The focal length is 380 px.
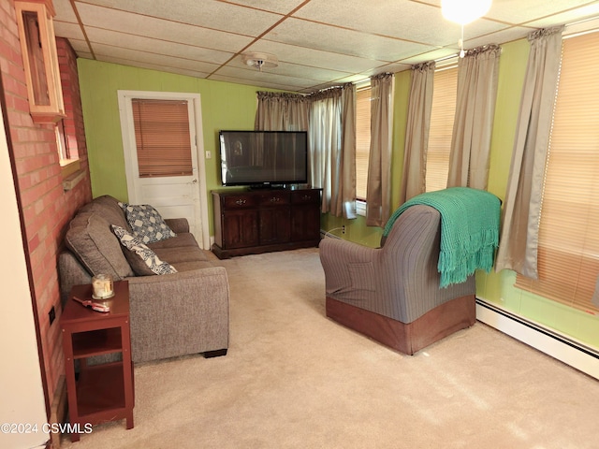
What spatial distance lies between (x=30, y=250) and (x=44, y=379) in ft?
1.92

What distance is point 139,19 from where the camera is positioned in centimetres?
267

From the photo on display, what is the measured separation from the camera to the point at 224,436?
1.83 meters

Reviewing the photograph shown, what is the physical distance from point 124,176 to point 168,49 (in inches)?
69.3

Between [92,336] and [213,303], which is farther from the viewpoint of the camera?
[213,303]

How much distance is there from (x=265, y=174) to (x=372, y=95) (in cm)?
167

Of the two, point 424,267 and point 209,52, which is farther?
point 209,52

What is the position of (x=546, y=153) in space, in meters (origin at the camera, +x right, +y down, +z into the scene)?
(1.59, -0.46, 2.44)

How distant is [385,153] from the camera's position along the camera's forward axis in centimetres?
395

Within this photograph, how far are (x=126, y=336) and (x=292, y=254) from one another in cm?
318

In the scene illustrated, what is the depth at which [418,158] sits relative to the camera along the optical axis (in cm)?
350

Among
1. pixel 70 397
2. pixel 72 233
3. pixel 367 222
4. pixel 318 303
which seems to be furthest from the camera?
pixel 367 222

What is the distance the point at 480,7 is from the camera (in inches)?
63.7

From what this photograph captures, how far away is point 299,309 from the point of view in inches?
129

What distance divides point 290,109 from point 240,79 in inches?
34.4

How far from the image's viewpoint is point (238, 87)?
498 cm

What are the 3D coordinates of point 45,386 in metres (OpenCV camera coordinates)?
(-1.14, 0.73, 1.70)

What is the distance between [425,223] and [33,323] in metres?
2.03

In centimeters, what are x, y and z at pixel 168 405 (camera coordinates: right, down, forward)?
(-71, 98, 205)

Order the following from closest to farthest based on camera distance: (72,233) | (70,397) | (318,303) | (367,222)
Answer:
1. (70,397)
2. (72,233)
3. (318,303)
4. (367,222)

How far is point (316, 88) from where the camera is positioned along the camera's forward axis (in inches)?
194

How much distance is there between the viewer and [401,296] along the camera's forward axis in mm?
2402
